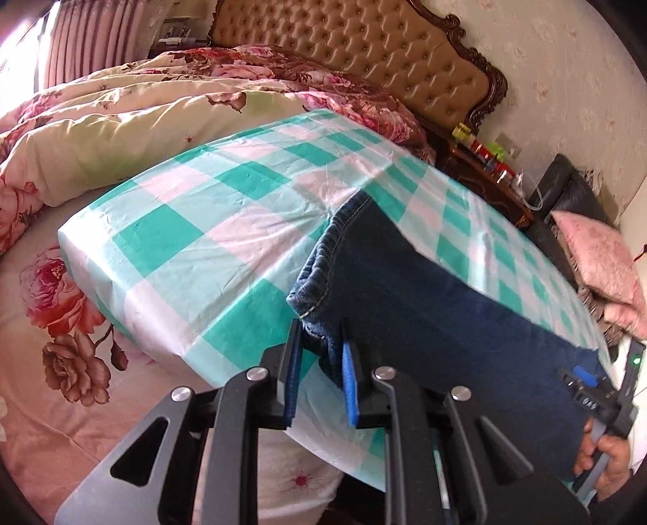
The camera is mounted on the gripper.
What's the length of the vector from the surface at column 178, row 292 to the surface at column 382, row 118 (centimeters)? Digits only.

81.1

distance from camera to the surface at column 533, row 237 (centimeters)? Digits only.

84.4

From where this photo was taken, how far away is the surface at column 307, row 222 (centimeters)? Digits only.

20.7

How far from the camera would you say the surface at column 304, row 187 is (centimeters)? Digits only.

24.1

